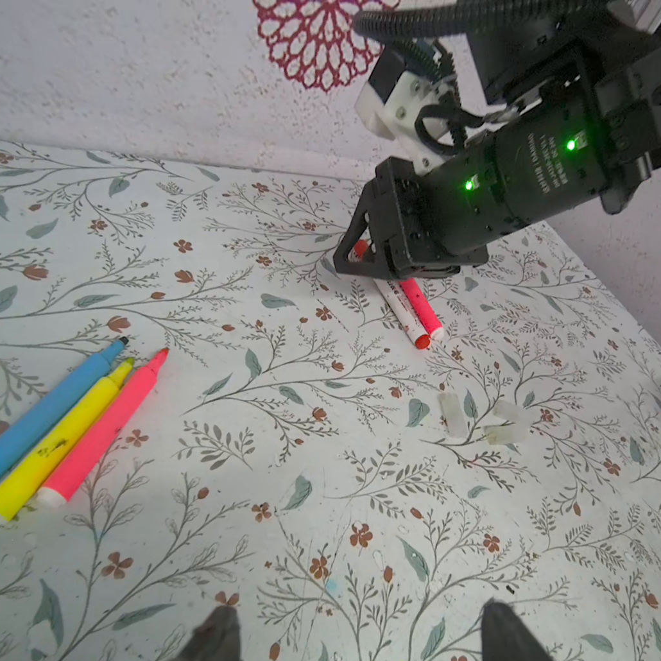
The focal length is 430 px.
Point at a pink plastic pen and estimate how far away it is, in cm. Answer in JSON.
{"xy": [99, 427], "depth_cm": 26.4}
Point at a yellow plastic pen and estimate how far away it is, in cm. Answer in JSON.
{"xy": [59, 440], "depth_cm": 25.1}
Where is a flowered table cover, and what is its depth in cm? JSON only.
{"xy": [386, 533], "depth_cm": 30.2}
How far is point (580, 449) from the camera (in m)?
0.423
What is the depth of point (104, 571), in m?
0.233
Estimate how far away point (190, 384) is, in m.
0.319
